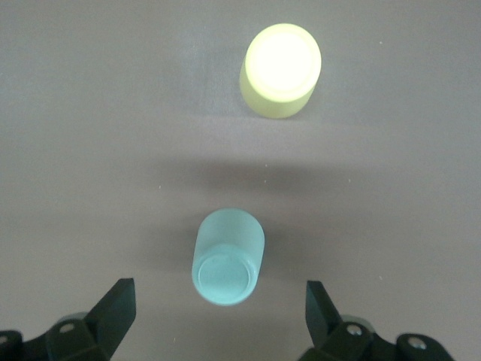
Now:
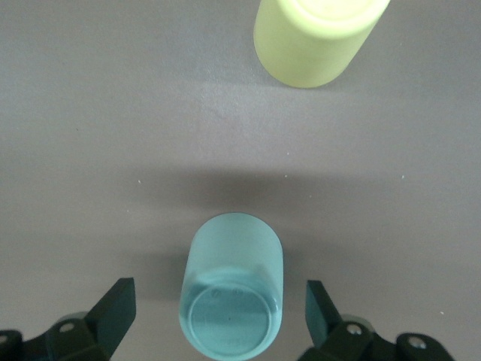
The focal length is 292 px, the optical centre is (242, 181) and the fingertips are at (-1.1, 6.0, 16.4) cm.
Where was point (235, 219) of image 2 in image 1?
[231, 213]
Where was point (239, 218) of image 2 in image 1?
[234, 212]
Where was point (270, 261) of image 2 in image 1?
[252, 241]
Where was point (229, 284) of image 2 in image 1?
[223, 255]
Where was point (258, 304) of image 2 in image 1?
[242, 267]
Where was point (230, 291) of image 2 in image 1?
[224, 259]
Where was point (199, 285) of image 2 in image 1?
[204, 255]
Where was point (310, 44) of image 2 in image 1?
[272, 103]
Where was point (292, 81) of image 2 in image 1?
[267, 115]
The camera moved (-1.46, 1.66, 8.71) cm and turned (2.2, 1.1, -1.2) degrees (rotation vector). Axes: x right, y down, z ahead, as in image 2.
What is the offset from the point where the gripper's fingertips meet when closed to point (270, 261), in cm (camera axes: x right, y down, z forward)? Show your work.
Match in image 1: (252, 241)
Lens distortion: small
With the camera's turn undone = (252, 241) rotated by (-2.2, -1.1, 1.2) degrees = (245, 253)
Parallax in x = 245 - 270 = -25 px
Pixels from centre = 245 - 242 = 3 px
Depth = (focal length · move right - pixels from centre · move ahead) / parallax = (292 · (-1.46) - 3 · 8.71) / (-25) = (-426.32 - 26.13) / (-25) = -452.45 / (-25) = 18.1 cm
Right of the camera = (x - centre x) · depth / focal length = (270 - 242) · 18.1 / 292 = 1.7 cm
Down from the camera = (y - centre y) · depth / focal length = (261 - 181) · 18.1 / 292 = 5.0 cm
From the fingertips = (right, down, depth) - fingertips = (1.7, 5.0, 18.1) - (-1.1, 6.0, 16.4) = (2.8, -1.0, 1.7) cm
Between the fingers? no
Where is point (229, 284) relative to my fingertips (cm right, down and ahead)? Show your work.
Match in image 1: (223, 255)
Lens distortion: small
With the camera's turn undone = (223, 255) rotated by (-2.2, -1.1, 1.2) degrees = (215, 267)
Parallax in y = 267 - 284 = -17 px
Pixels from centre = 267 - 181 = 86 px
Depth = (focal length · move down - pixels from centre · move ahead) / parallax = (292 · 1.66 - 86 · 8.71) / (-17) = (484.72 - 749.06) / (-17) = -264.34 / (-17) = 15.5 cm
Right of the camera = (x - centre x) · depth / focal length = (229 - 242) · 15.5 / 292 = -0.7 cm
Down from the camera = (y - centre y) · depth / focal length = (284 - 181) · 15.5 / 292 = 5.5 cm
From the fingertips = (right, down, depth) - fingertips = (-0.7, 5.5, 15.5) - (-1.1, 6.0, 16.4) = (0.4, -0.5, -0.9) cm
Between the fingers? yes
